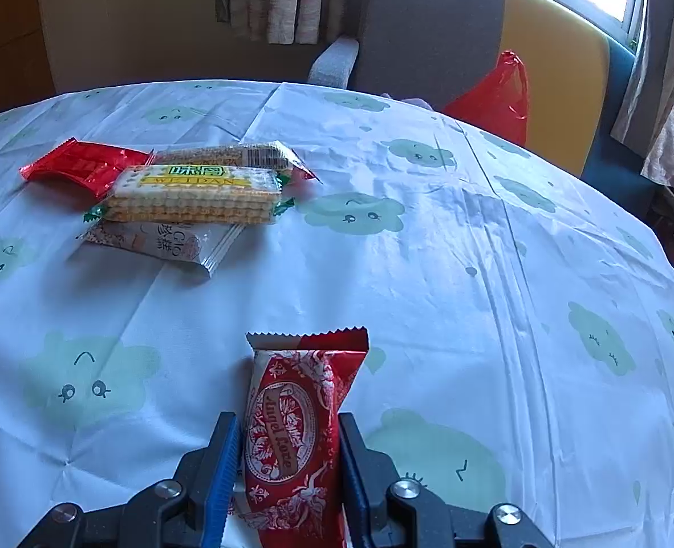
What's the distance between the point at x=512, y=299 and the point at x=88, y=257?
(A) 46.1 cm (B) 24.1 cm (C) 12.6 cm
B
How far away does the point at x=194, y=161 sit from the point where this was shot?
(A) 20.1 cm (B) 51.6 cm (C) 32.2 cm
A
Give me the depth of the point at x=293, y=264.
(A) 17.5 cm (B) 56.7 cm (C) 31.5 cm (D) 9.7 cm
A
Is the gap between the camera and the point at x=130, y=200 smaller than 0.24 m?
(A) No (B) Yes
B
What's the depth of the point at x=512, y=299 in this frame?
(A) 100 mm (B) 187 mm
B
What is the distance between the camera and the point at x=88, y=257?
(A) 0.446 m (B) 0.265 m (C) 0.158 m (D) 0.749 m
C
